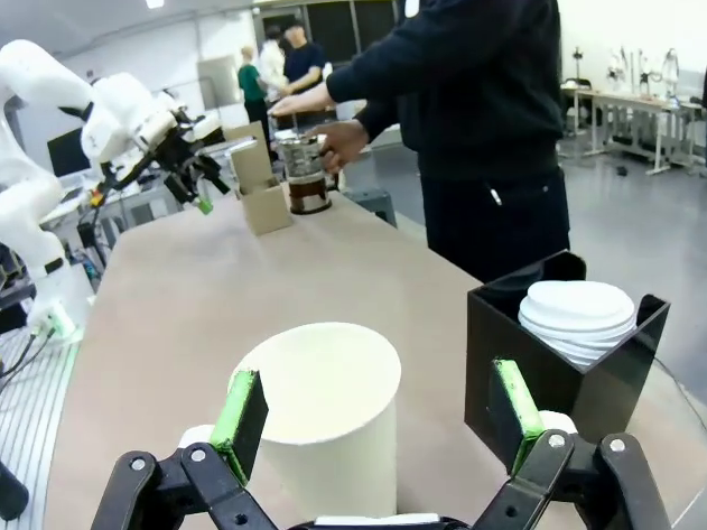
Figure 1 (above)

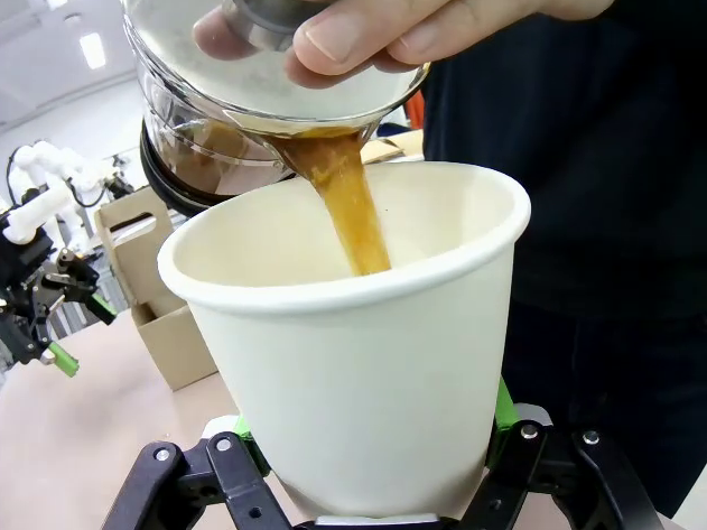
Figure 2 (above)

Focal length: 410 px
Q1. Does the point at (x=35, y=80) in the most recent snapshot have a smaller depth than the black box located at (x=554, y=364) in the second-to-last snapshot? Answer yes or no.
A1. No

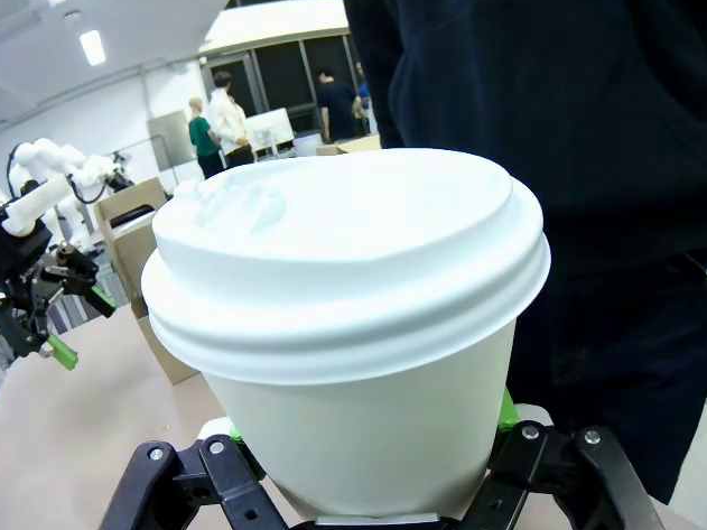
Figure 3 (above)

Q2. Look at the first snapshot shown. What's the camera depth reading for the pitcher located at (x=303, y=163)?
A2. 86.7 cm

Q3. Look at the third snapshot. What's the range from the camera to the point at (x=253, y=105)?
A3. 571.6 cm

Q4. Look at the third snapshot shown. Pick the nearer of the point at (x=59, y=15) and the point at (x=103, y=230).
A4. The point at (x=103, y=230)

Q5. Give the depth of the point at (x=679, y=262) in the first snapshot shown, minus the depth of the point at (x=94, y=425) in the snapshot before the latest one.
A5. 167.6 cm

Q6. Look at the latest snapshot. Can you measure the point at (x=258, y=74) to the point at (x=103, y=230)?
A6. 611.0 cm

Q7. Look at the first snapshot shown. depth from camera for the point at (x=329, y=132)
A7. 86.0 cm

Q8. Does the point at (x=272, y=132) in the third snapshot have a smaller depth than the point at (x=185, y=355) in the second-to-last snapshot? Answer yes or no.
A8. No

